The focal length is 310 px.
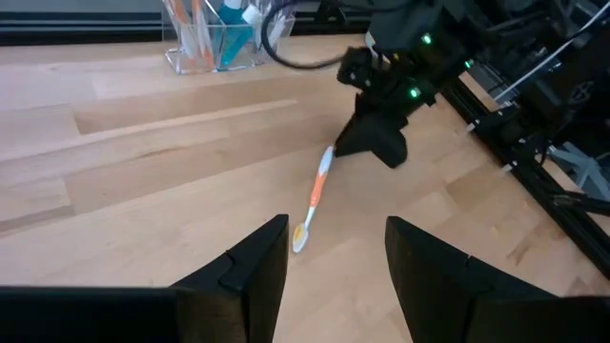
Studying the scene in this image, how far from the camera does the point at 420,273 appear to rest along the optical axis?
79 millimetres

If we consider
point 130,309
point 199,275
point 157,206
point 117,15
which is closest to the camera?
point 130,309

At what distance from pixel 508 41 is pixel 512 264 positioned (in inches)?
13.81

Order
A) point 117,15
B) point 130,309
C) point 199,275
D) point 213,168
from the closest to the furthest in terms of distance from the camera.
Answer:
point 130,309, point 199,275, point 213,168, point 117,15

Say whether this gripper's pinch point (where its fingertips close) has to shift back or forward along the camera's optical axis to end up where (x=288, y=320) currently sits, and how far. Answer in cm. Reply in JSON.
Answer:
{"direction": "forward", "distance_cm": 20.3}

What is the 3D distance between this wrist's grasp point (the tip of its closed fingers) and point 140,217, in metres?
0.274

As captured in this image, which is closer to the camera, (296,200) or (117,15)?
(296,200)

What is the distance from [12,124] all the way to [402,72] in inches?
16.24

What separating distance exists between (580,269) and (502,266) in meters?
0.192

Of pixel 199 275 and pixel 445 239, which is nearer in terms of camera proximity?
pixel 199 275

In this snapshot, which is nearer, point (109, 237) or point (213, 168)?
point (109, 237)

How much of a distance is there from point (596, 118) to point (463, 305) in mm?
1089

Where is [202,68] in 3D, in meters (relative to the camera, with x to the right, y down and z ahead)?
(-0.156, -0.157, 0.454)

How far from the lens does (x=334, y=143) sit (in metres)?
0.473

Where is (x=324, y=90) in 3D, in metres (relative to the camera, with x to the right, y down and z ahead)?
(0.029, -0.145, 0.536)

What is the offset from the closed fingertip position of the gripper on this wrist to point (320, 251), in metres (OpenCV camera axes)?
(0.005, 0.072, 0.259)

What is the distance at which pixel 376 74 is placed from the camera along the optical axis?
13.61 inches

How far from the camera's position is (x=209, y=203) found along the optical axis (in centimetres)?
34.9

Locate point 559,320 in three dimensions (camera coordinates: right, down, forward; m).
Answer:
(0.034, 0.019, 0.041)

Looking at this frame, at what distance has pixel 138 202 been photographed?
1.052 feet

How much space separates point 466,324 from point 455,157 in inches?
22.43

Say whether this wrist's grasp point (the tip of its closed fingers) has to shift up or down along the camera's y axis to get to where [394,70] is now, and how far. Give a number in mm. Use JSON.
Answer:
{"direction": "up", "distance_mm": 134}

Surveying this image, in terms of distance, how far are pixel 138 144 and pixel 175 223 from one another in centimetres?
10.8

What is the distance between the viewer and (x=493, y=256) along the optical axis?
1.540ft

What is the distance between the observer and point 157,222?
31.7 cm

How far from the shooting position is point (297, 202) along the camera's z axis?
0.393 meters

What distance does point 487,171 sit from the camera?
1.932 ft
